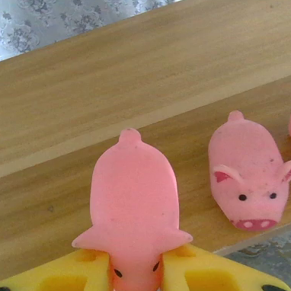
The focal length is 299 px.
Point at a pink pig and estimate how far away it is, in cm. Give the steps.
Location: (129, 203)
Endpoints: (103, 251), (174, 172)
Size in the image = √((174 − 103)² + (251 − 172)²) = 106 px
Actual size ≈ 3.2 cm
Depth = focal length × actual size / size in the image = 299 × 3.2 / 106 = 9.0 cm
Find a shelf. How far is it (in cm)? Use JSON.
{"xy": [39, 135], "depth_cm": 18.5}
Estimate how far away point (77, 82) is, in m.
0.209
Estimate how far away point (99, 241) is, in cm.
8.4
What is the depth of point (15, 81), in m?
0.224
